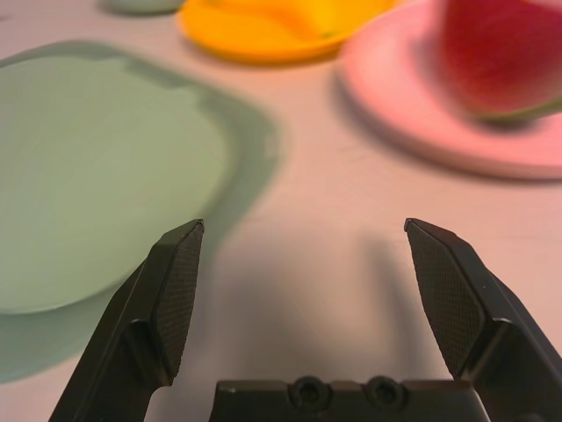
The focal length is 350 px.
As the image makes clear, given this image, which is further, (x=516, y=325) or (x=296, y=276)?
(x=296, y=276)

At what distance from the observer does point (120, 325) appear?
0.076 meters

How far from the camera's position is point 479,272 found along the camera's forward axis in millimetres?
89

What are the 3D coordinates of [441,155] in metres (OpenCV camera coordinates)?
(0.091, -0.031, 0.190)

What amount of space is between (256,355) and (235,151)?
0.125 metres

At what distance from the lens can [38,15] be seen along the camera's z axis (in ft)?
1.380

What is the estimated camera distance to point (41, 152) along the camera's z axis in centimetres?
23.7

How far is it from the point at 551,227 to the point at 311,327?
0.124m

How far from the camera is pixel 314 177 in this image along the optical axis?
0.197 metres

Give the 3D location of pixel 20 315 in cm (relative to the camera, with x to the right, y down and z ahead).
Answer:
(-11.9, 4.9, 16.0)

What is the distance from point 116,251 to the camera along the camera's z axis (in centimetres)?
17.8

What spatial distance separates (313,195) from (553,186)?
12.4 cm

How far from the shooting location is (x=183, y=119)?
0.247 m

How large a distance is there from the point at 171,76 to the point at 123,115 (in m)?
0.059

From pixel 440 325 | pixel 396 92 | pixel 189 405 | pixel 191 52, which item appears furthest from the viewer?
pixel 191 52

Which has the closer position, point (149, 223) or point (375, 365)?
point (375, 365)

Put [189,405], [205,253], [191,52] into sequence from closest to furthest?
[189,405]
[205,253]
[191,52]

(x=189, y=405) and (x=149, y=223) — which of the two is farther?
(x=149, y=223)

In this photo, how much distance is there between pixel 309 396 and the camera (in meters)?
0.064

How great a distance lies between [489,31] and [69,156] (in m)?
0.263

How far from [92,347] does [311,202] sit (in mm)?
131

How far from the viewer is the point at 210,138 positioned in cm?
22.9

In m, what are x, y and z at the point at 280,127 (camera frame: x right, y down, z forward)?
(0.003, -0.055, 0.228)
